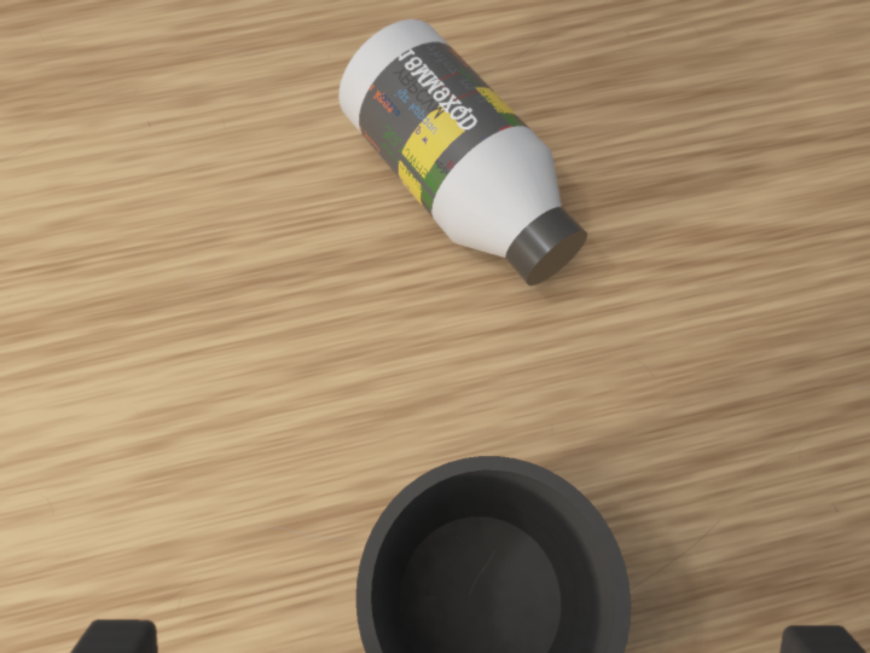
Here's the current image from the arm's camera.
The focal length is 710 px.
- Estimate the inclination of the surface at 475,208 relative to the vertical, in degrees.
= 34
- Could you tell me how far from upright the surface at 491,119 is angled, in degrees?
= 75
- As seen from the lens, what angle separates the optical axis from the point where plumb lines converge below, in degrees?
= 23
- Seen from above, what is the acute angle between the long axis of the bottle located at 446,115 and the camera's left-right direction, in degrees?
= 54
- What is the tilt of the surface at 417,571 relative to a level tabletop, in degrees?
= 0
